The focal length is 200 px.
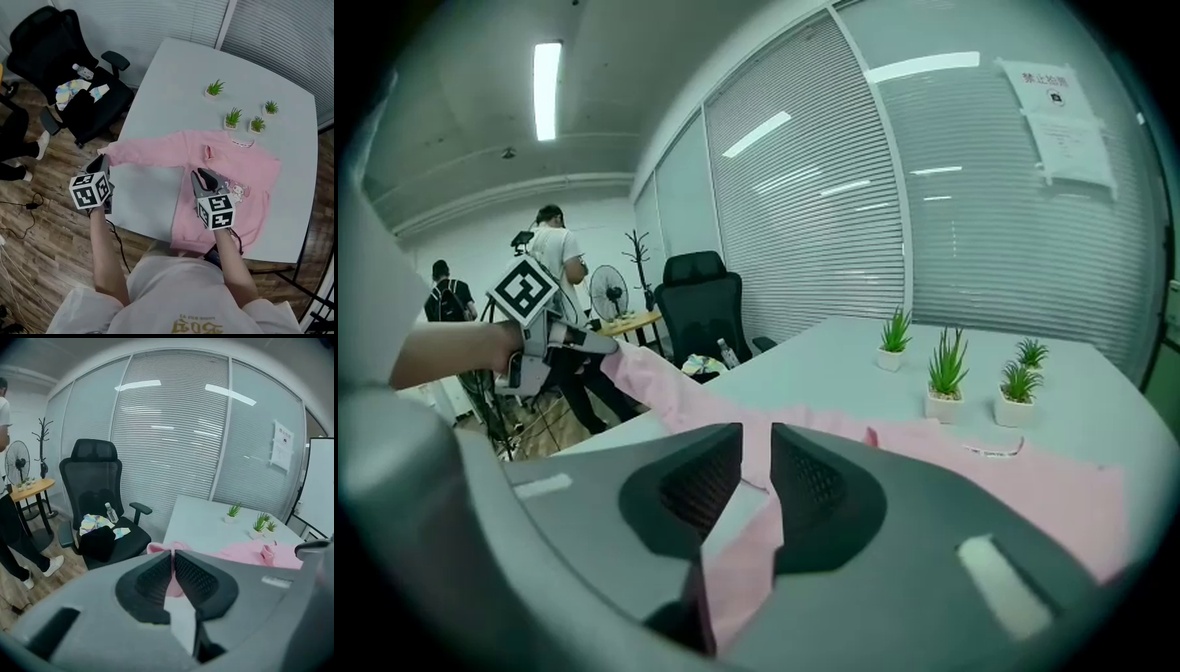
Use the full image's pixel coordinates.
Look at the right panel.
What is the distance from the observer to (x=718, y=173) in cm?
112.2

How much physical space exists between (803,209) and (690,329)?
87.5 centimetres

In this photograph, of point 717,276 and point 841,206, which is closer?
point 841,206

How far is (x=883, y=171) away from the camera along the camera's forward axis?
0.546m

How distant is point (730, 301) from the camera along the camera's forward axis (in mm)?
1167

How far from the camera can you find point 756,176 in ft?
3.054

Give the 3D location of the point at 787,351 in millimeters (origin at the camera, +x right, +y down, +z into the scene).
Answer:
(79, 66, 555)

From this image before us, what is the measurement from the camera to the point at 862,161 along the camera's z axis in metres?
0.579

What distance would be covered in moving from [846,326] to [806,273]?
35.9cm

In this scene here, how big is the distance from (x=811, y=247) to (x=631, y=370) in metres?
0.867

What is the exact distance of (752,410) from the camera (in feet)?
1.066

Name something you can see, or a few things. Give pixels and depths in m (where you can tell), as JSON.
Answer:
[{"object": "long-sleeved shirt", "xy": [1049, 492]}, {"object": "sleeve", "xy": [647, 374], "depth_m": 0.260}]

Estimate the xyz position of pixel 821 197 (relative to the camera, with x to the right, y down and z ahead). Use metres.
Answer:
(0.270, -0.571, 0.749)

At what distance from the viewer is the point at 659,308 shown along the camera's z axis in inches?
43.11

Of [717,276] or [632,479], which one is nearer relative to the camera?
[632,479]

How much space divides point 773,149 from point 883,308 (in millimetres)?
936

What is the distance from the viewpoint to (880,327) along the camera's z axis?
630 mm

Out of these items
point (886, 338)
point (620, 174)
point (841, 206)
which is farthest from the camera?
point (620, 174)
